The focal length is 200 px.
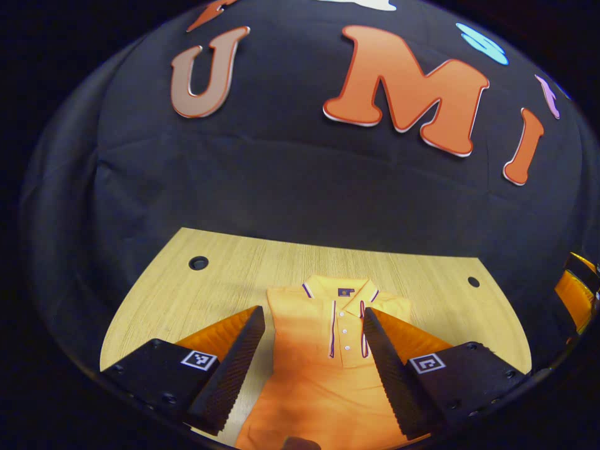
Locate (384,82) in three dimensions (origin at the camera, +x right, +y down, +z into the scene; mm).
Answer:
(164, -338, 282)

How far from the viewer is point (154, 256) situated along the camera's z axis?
0.656 m

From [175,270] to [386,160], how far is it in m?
0.616

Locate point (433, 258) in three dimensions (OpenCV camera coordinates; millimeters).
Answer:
(471, 135, 586)

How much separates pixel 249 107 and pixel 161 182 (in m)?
0.393

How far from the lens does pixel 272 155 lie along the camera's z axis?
1.464ft

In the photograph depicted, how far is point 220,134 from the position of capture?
42.2 cm

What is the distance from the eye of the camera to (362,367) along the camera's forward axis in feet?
0.874

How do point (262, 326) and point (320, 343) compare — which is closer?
point (262, 326)

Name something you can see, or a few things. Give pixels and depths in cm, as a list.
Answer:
- table [166,300]: 36.3 cm
- shirt [323,374]: 25.6 cm

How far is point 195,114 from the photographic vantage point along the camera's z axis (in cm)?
38.7

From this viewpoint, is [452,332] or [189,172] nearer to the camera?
[452,332]

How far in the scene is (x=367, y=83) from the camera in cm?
29.6

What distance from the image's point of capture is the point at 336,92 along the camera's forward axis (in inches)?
12.98

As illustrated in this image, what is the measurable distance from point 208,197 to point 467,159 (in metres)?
0.736

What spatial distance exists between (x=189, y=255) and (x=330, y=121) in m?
0.539

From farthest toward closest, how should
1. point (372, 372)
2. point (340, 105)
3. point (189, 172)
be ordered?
point (189, 172), point (340, 105), point (372, 372)

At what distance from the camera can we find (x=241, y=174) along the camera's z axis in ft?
1.587
